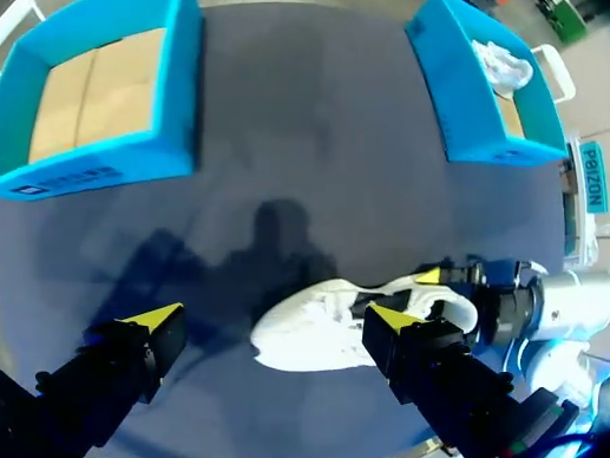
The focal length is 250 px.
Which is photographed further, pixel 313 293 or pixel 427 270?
pixel 427 270

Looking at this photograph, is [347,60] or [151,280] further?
[347,60]

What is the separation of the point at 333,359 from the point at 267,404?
16.5 cm

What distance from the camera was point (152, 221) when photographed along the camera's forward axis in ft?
0.952

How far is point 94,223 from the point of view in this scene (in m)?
0.270

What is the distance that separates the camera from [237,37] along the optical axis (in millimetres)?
307

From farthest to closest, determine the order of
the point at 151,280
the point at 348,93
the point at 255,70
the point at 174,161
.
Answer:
the point at 348,93, the point at 255,70, the point at 151,280, the point at 174,161

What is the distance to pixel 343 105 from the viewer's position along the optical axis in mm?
339

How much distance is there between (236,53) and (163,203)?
256 millimetres

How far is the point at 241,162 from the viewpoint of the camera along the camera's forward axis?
0.313 meters

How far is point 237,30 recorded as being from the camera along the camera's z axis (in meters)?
0.307

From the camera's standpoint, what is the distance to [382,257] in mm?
351

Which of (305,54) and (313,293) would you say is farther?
(305,54)

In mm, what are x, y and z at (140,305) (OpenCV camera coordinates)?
(-228, 113, 286)

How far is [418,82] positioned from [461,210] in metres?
0.244

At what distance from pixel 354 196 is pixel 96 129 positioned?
0.414 m

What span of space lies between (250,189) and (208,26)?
1.004 feet

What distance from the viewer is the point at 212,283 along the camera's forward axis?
12.08 inches

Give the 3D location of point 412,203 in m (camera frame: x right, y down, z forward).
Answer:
(0.167, -0.037, 0.360)

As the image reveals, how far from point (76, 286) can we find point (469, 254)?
0.673 metres

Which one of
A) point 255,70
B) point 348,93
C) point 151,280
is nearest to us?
point 151,280

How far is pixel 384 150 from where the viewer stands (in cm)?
35.1

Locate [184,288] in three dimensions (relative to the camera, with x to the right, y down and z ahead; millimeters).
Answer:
(-158, 82, 299)
